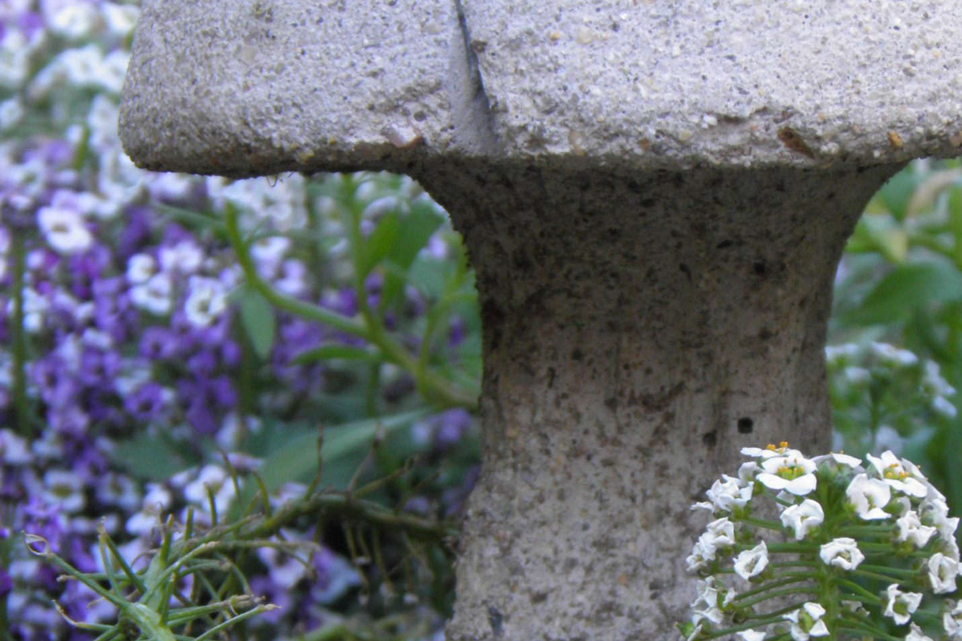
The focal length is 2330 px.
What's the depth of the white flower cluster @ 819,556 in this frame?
It's about 22.1 cm away.
